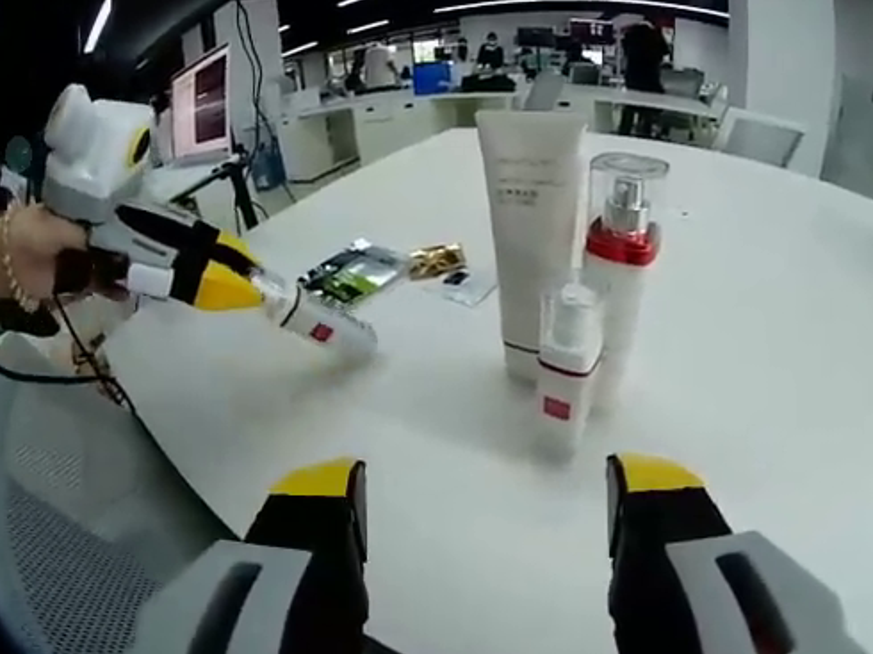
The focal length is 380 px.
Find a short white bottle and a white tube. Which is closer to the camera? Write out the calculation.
Short white bottle: pixel (572, 305), depth ≈ 16.3 cm
White tube: pixel (530, 148), depth ≈ 18.9 cm
Comparison: 16.3 < 18.9
Closer to the camera: short white bottle
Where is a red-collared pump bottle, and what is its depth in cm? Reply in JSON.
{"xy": [624, 234], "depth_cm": 18.3}
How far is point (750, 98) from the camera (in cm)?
187.5
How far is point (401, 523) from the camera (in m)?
0.192
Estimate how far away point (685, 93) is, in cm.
297.4
